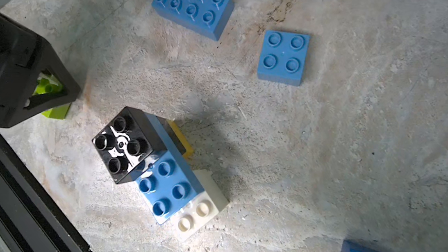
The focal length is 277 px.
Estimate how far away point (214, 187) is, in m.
0.21
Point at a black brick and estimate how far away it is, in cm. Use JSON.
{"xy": [122, 144], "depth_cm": 17.0}
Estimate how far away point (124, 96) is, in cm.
25.2
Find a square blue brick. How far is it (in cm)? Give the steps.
Position in the image: (282, 57)
Edge pixels: (261, 52), (305, 61)
Size in pixels = sqrt((305 - 261)^2 + (61 - 52)^2) = 45 px
Real size: about 3.1 cm
Distance = focal length * real size / size in pixels = 277 * 3.1 / 45 = 19.1 cm
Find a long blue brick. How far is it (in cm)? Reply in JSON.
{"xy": [168, 187], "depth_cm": 17.3}
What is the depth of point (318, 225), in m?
0.20
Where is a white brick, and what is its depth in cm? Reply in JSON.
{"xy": [203, 210], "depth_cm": 19.7}
